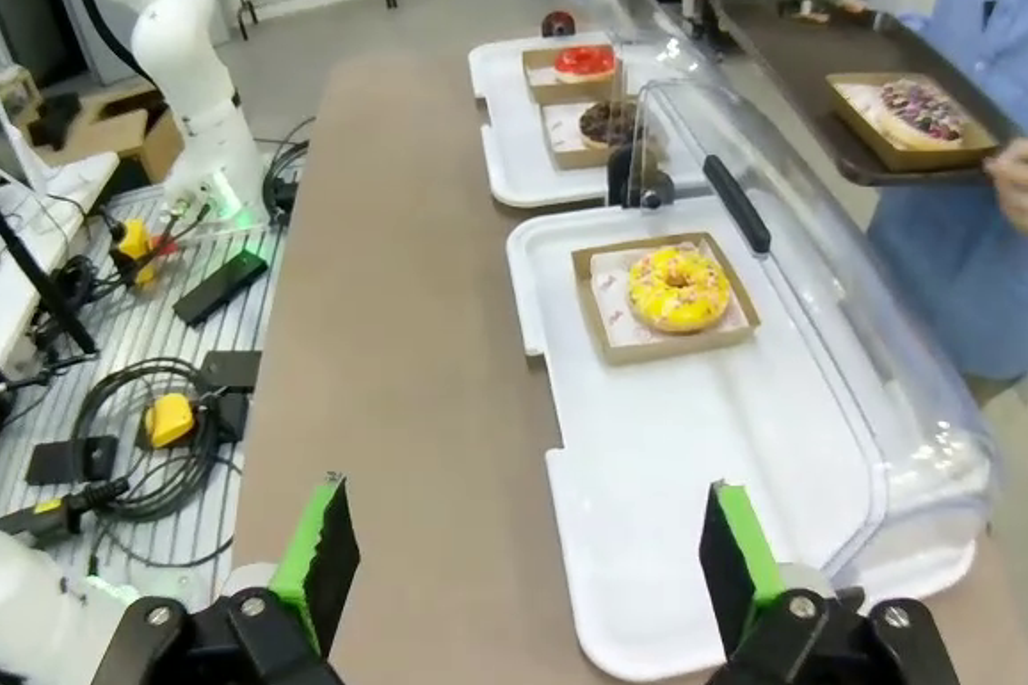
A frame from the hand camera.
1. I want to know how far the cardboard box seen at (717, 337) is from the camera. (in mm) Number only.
536
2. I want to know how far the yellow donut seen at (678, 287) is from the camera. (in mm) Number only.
586
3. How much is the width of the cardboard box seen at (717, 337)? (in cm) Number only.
14.9
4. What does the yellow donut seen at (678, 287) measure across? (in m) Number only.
0.092
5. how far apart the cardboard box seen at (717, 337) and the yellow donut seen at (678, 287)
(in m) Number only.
0.071
